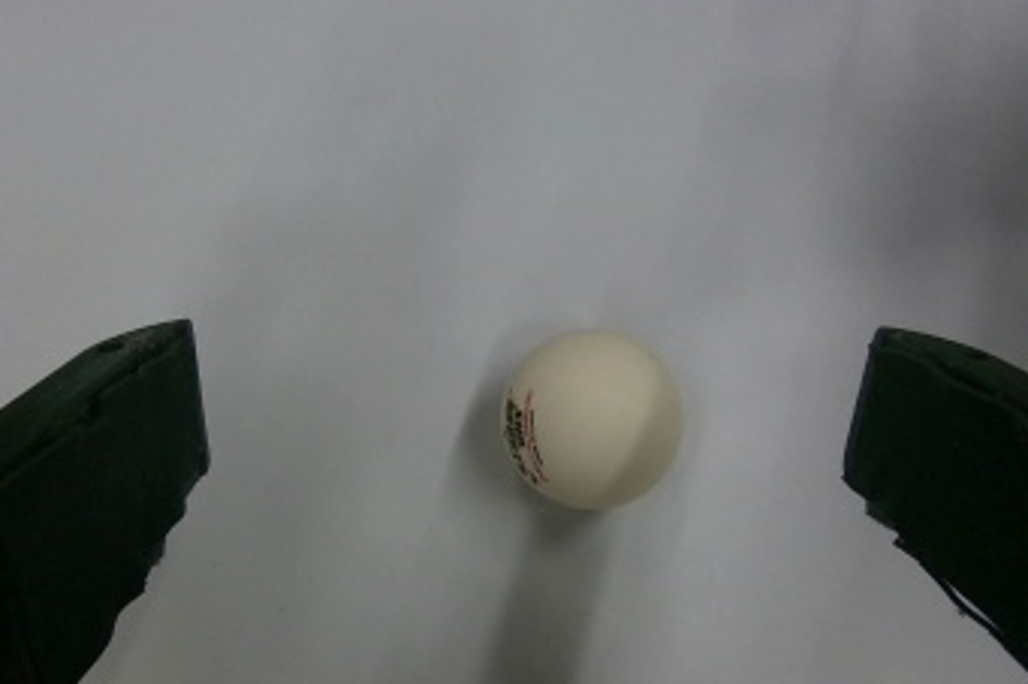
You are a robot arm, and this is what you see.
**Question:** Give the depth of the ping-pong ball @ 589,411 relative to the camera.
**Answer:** The ping-pong ball @ 589,411 sits about 13.0 centimetres away.

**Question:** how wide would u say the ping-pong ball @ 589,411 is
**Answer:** roughly 3.7 centimetres

